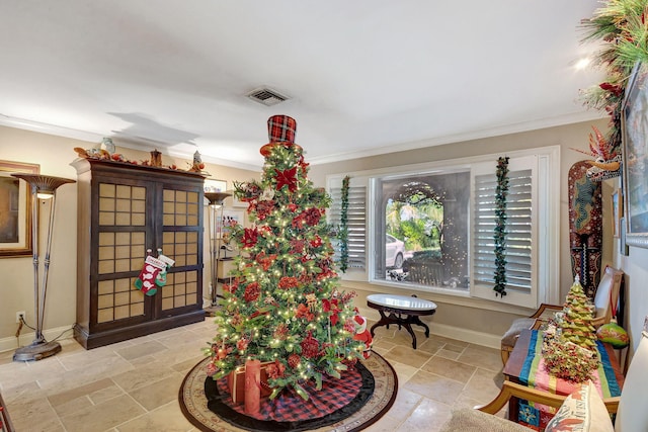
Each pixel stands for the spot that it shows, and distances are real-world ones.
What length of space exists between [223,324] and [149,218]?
211 centimetres

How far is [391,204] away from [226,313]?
2877 millimetres

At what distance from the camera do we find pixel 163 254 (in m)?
3.92

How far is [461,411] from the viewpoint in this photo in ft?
4.32

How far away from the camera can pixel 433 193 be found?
4105 millimetres

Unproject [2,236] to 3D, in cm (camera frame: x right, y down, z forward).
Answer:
(-345, 22, 320)

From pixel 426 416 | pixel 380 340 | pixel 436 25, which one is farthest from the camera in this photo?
pixel 380 340

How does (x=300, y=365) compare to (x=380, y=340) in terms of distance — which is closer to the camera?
(x=300, y=365)

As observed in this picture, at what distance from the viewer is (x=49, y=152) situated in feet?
11.4

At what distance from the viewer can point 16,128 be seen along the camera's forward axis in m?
3.27

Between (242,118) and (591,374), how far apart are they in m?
3.37

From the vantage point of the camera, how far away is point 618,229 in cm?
230

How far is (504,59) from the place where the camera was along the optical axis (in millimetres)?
2037

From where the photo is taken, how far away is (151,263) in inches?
147

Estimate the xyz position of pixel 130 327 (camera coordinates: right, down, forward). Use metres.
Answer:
(-2.35, 1.35, 3.62)

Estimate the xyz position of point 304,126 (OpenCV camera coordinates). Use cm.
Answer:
(-23, -103, 344)

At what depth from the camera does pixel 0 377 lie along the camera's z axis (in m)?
2.67

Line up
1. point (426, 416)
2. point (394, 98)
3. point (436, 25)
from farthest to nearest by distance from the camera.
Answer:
point (394, 98), point (426, 416), point (436, 25)

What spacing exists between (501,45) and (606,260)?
232 cm

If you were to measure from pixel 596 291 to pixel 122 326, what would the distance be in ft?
16.3

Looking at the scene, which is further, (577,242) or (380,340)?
(380,340)

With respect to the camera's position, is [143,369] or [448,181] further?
[448,181]

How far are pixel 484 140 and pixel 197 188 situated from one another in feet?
12.6
